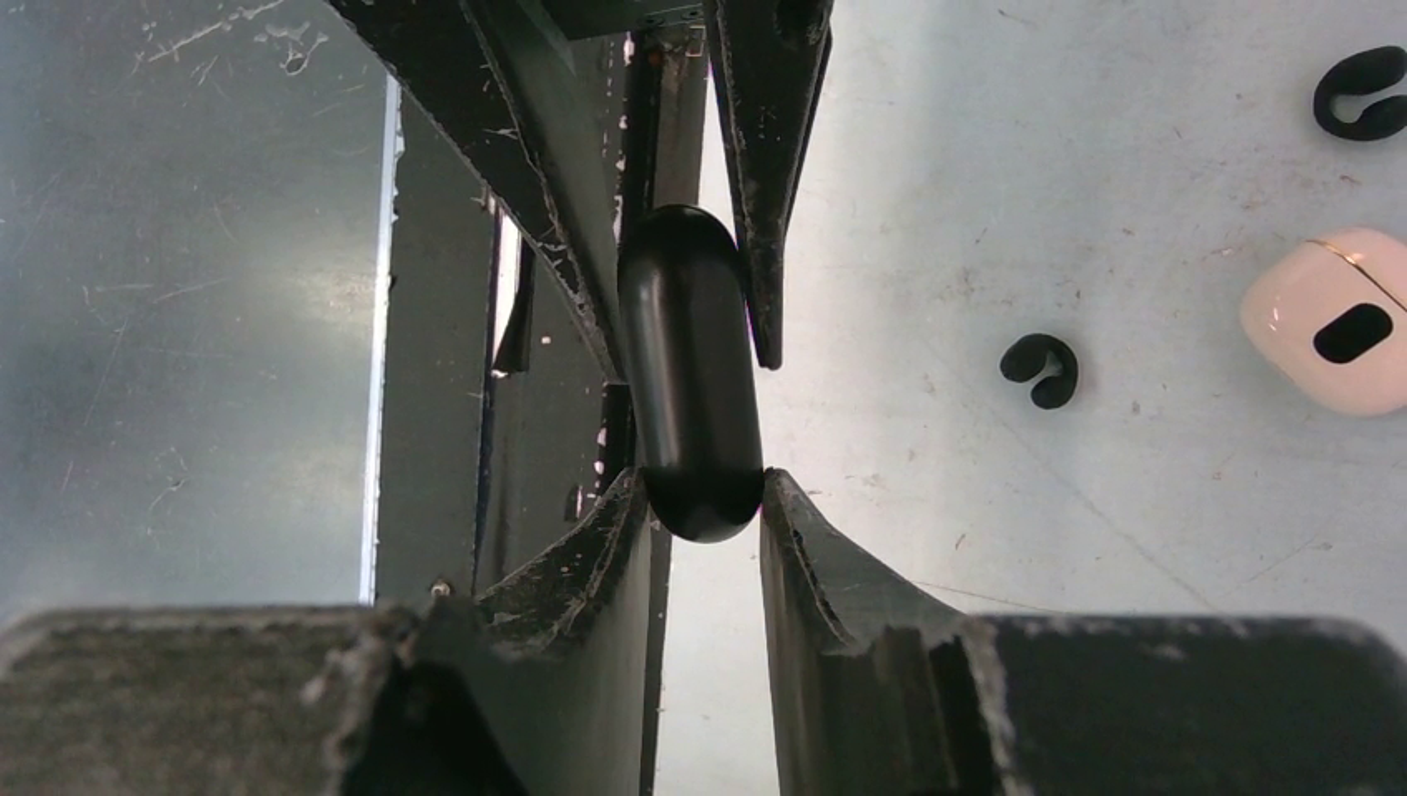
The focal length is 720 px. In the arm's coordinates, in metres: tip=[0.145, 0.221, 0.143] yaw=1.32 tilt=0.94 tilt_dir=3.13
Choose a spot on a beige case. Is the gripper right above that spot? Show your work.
Beige case: at (1341, 272)
Spot straight below the gripper: (706, 484)
Offset right in the picture ≈ 0.158 m
Offset up in the picture ≈ 0.054 m
Picture right, in the arm's axes = (cos(yaw), sin(yaw)) = (cos(1.32), sin(1.32)) = (0.248, 0.969)
Picture up, in the arm's axes = (-sin(yaw), cos(yaw)) = (-0.969, 0.248)
Move = offset right * picture right + offset up * picture up = 0.158 * (0.248, 0.969) + 0.054 * (-0.969, 0.248) = (-0.013, 0.166) m
Target = tip + move = (0.145, 0.221) + (-0.013, 0.166) = (0.132, 0.387) m
Length of the move = sqrt((-0.013)^2 + 0.166^2) = 0.167 m
Lined up (within 0.02 m)? 0.167 >= 0.02, so no
